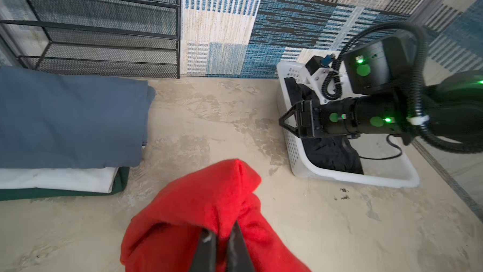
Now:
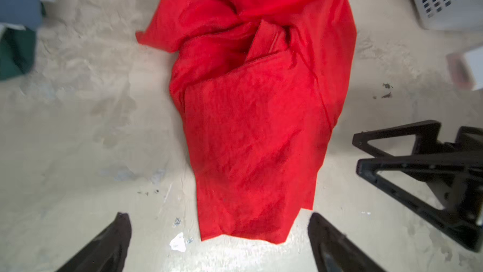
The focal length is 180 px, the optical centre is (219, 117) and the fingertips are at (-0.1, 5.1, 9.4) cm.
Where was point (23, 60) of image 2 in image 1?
[123, 182]
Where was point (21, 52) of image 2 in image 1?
[123, 178]
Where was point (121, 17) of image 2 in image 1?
[172, 154]
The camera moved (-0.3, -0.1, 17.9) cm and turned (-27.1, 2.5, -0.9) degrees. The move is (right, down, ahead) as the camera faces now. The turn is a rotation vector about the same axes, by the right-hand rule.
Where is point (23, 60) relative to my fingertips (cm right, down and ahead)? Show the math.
Same point in image 1: (123, 182)
Lens distortion: small
Corrected for the turn = (123, 182) rotated by (27.1, -2.5, 0.9) degrees = (118, 93)
Parallax in x = 118 - 23 = 95 px
Pixels from centre = 118 - 219 = -101 px
Depth = (focal length · move right - pixels from centre · move ahead) / parallax = (180 · (-0.3) - (-101) · 17.9) / 95 = (-54 - (-1807.9)) / 95 = 1753.9 / 95 = 18.5 cm
Right of the camera ≈ -20.2 cm
Down from the camera ≈ -5.5 cm
Offset = (right, down, depth) - fingertips = (-20.2, -5.5, 18.5) - (-0.1, 5.1, 9.4) = (-20.1, -10.6, 9.1) cm
Would the fingertips close on that exact spot? no
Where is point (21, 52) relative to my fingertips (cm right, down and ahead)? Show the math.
Same point in image 1: (123, 178)
Lens distortion: small
Corrected for the turn = (123, 178) rotated by (27.1, -2.5, 0.9) degrees = (117, 89)
Parallax in x = 117 - 21 = 96 px
Pixels from centre = 117 - 219 = -102 px
Depth = (focal length · move right - pixels from centre · move ahead) / parallax = (180 · (-0.3) - (-102) · 17.9) / 96 = (-54 - (-1825.8)) / 96 = 1771.8 / 96 = 18.5 cm
Right of the camera ≈ -20.4 cm
Down from the camera ≈ -6.3 cm
Offset = (right, down, depth) - fingertips = (-20.4, -6.3, 18.5) - (-0.1, 5.1, 9.4) = (-20.3, -11.4, 9.1) cm
Would the fingertips close on that exact spot? no
